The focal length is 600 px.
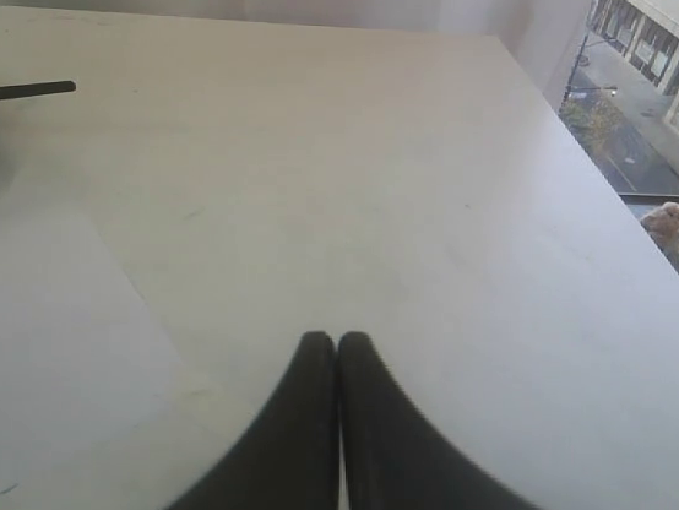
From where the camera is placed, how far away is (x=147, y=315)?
1.062 ft

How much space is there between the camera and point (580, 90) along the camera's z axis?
2423 mm

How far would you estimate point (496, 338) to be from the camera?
13.22 inches

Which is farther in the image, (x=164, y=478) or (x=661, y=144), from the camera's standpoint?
(x=661, y=144)

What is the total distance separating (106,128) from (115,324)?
21.4 centimetres

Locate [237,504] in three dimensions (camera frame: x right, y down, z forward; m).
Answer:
(-0.011, 0.027, 0.067)

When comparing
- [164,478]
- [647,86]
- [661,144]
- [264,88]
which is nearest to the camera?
[164,478]

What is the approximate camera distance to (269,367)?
12.02 inches

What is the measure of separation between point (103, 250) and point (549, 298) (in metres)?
0.27

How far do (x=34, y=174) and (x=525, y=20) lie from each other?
621mm

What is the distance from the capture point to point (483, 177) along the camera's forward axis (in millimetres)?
466

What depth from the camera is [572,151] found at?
51.5 centimetres

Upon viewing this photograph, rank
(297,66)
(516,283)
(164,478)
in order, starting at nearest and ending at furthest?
1. (164,478)
2. (516,283)
3. (297,66)

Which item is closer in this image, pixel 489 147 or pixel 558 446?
pixel 558 446

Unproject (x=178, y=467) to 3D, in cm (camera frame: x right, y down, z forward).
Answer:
(-6.8, 8.9, 26.0)

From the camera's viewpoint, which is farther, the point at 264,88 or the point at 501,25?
the point at 501,25

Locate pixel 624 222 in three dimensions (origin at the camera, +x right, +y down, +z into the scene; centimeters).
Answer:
(20.3, -2.4, 43.8)

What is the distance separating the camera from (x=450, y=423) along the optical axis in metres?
0.29

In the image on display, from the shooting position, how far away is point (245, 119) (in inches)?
19.76

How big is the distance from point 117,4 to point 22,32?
0.17 m

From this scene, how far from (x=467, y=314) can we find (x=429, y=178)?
0.14 m

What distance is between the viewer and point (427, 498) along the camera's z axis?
67 millimetres

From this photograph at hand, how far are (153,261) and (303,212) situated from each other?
0.346ft
